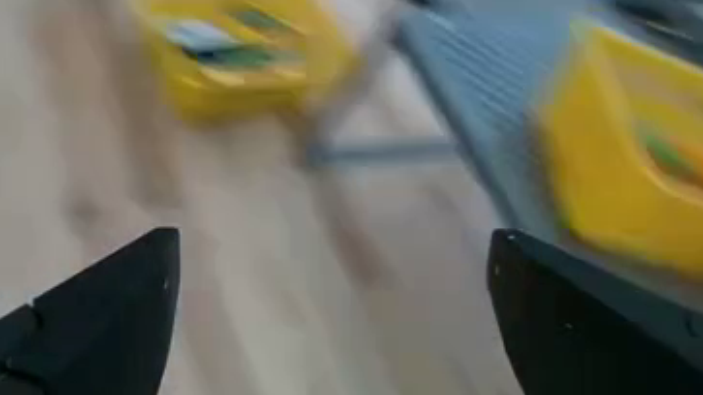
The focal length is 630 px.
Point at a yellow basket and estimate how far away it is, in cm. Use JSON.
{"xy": [212, 95], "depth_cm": 45.8}
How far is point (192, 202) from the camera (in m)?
0.43
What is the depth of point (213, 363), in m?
0.36
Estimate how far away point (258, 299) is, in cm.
40.1
